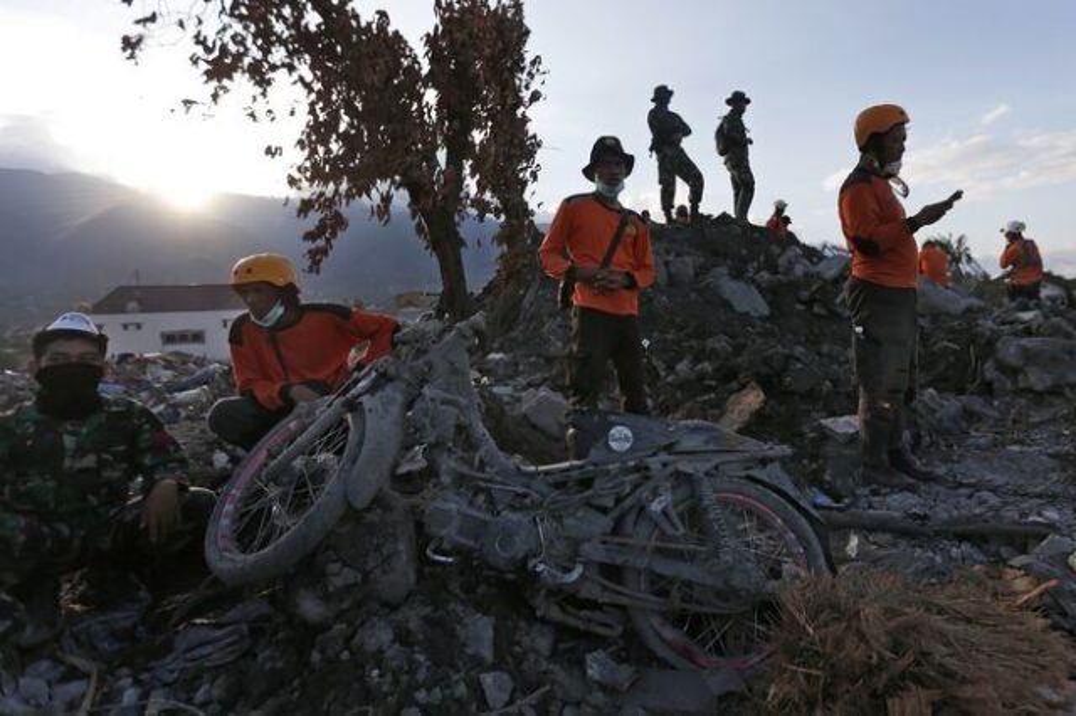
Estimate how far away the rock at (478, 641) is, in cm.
281.4
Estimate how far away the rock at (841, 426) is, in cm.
503.1
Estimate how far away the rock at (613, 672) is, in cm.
267.8
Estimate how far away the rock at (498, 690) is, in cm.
261.9
